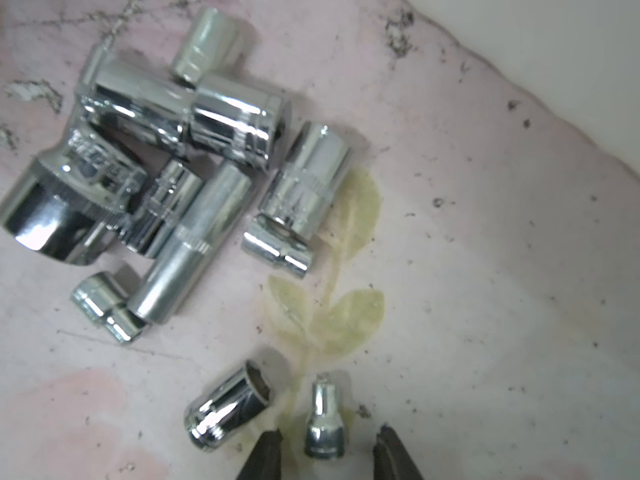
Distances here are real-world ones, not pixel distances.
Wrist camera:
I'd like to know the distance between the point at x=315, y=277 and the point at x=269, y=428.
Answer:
1.7 inches
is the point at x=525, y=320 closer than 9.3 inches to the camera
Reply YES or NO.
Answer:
YES
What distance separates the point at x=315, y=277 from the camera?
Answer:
4.0 inches
